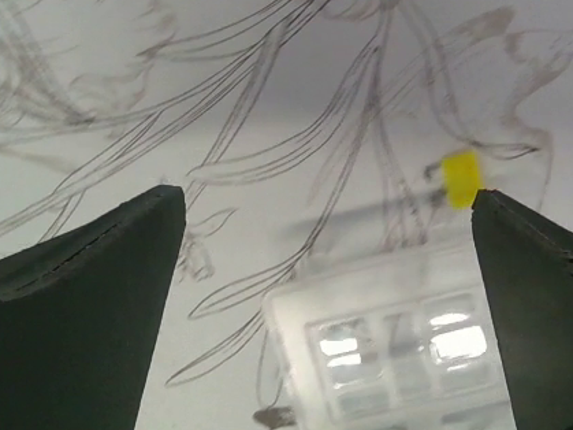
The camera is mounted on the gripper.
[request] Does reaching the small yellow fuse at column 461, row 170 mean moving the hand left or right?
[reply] Right.
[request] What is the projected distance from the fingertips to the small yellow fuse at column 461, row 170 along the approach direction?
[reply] Around 3.0 cm.
